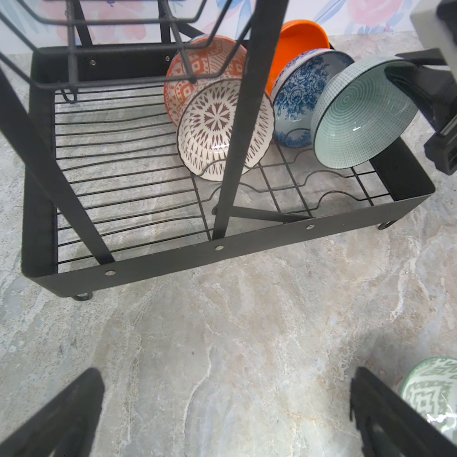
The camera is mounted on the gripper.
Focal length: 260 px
Should the camera swing left or right to carry the grey-green geometric bowl located at (363, 113) away from the centre of the view?

Left

Moving the grey-green geometric bowl located at (363, 113) away from the photo's centre by pulling: which side is the puller on, right or left?

Right

